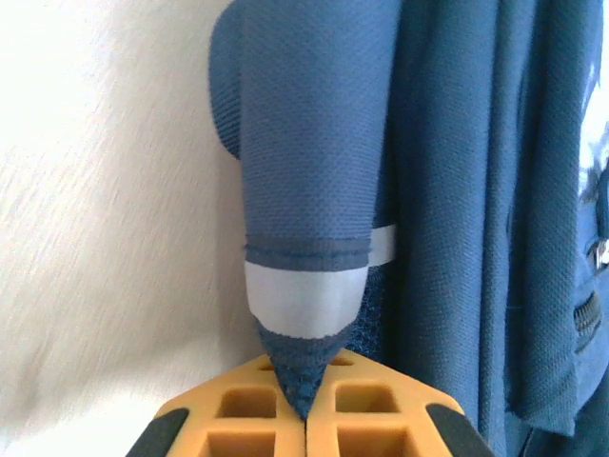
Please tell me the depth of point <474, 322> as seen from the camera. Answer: About 0.089 m.
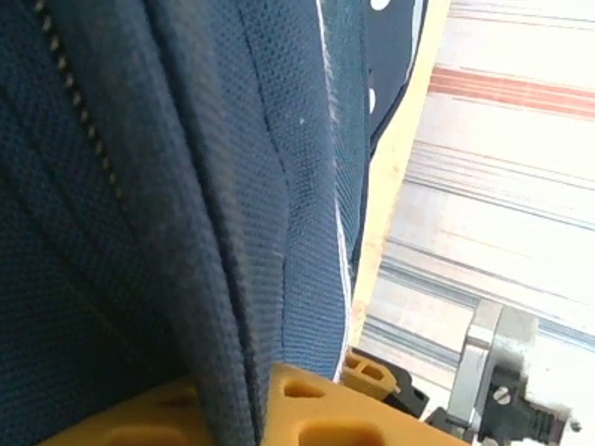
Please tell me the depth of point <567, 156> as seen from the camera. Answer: About 0.613 m.
